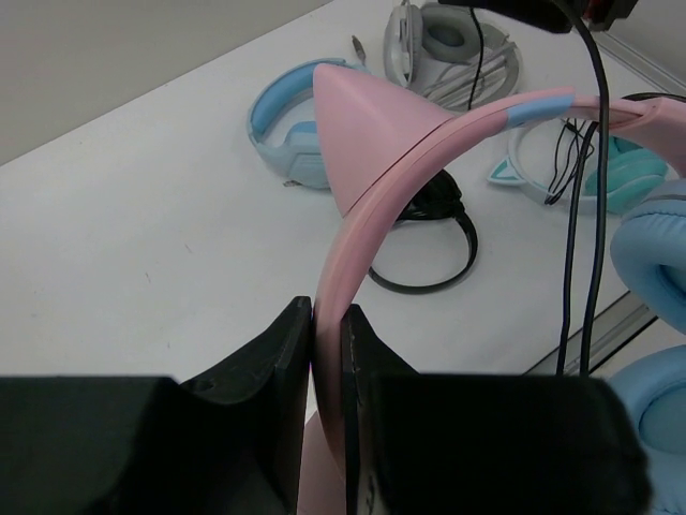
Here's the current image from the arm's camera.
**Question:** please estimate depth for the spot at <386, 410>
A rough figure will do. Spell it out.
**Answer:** Three centimetres

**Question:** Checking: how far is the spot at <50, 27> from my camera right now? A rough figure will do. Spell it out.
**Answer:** Fifty-six centimetres

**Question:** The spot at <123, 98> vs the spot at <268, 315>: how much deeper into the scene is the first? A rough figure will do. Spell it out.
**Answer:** Sixteen centimetres

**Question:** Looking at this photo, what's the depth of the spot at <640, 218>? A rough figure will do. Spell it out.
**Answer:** Sixteen centimetres

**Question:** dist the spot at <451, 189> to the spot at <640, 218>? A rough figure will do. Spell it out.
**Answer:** Thirty-seven centimetres

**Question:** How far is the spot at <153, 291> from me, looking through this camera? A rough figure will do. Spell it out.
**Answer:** Fifty-five centimetres

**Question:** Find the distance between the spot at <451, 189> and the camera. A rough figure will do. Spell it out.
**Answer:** Fifty-three centimetres

